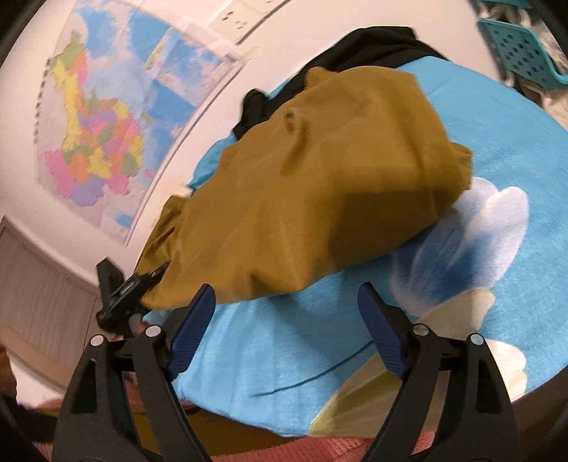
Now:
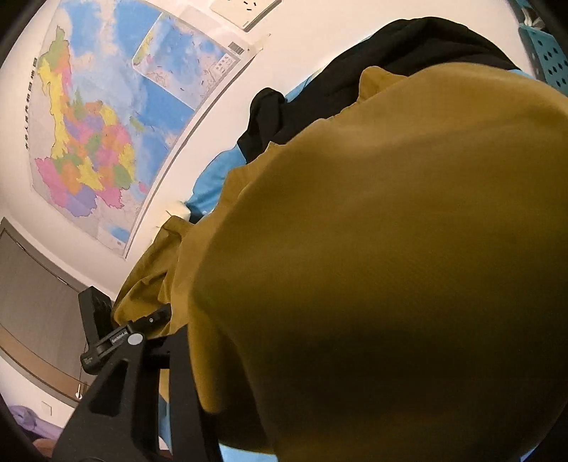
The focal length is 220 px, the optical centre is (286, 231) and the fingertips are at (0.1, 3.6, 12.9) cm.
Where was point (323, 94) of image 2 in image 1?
[291, 90]
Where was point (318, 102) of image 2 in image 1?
[287, 97]
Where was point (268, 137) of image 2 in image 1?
[253, 124]
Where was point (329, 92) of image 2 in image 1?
[296, 89]
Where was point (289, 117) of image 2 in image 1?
[269, 110]
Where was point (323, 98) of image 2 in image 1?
[290, 94]
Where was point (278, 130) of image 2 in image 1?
[261, 119]
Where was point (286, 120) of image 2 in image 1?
[266, 112]
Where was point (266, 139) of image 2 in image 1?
[252, 126]
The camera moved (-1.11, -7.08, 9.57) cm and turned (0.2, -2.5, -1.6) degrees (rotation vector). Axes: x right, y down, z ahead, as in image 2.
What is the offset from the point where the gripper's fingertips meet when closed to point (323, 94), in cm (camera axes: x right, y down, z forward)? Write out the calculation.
Match in image 1: (291, 90)
Lens distortion: too large to triangulate
Estimated depth ≈ 25.0 cm
Right of the camera ≈ 5.0 cm
Down from the camera ≈ -18.4 cm
Offset = (right, down, depth) − fingertips = (5.0, -18.4, 25.0) − (0.1, 3.6, 12.9) = (4.9, -22.0, 12.1) cm
Is that point where the fingertips would close? no
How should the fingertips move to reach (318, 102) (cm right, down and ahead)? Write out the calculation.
Match in image 1: (287, 97)
Lens distortion: too large to triangulate
Estimated depth ≈ 25.8 cm
Right of the camera ≈ 4.3 cm
Down from the camera ≈ -17.4 cm
Offset = (right, down, depth) − fingertips = (4.3, -17.4, 25.8) − (0.1, 3.6, 12.9) = (4.2, -21.0, 12.9) cm
Is that point where the fingertips would close? no
